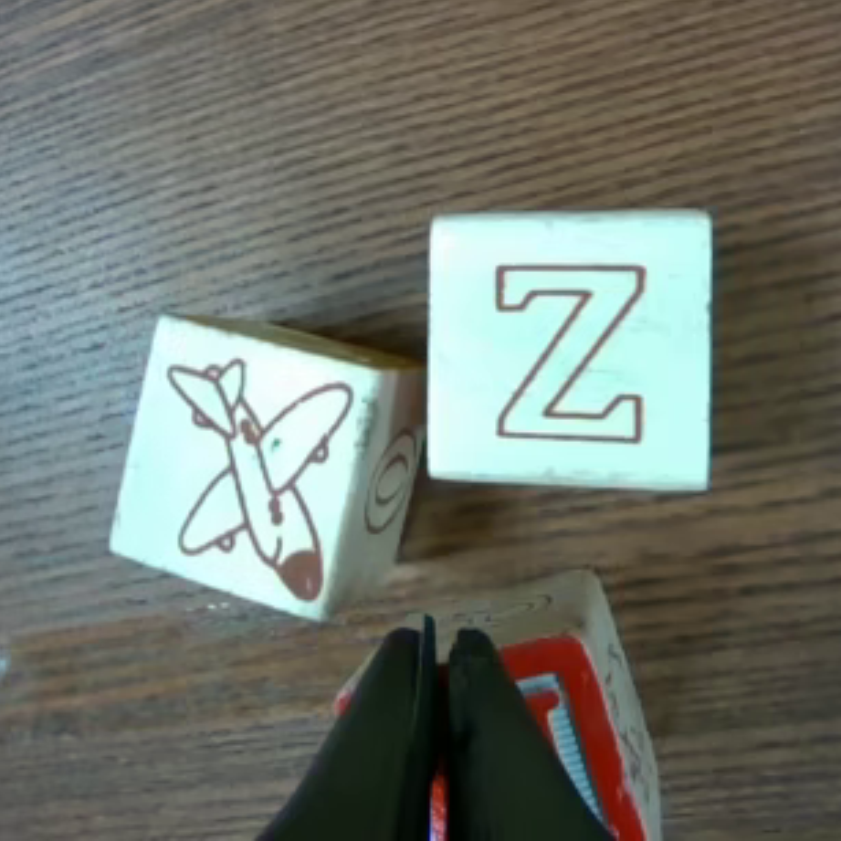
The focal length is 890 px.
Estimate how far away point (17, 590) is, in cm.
14.5
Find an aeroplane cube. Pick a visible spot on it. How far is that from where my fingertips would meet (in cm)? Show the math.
Where the fingertips would meet: pixel (439, 671), depth ≈ 9.5 cm
Aeroplane cube: pixel (275, 447), depth ≈ 10.2 cm
Ahead = object depth - fingertip depth = 10.2 - 9.5 = 0.7 cm
Right of the fingertips ≈ -1.9 cm
Down from the fingertips ≈ -2.3 cm
Straight-line distance = √(ahead² + right² + down²) = √(0.7² + (-1.9)² + (-2.3)²) = 3.1 cm
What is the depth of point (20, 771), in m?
0.145
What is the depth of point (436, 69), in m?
0.129
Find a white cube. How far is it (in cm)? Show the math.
Location: (568, 291)
Edges: (431, 350), (710, 350)
Span in pixels = 710 - 431 = 279 px
Physical span ≈ 2.9 cm
Distance = focal length × physical span / span in pixels = 890 × 2.9 / 279 = 9.3 cm
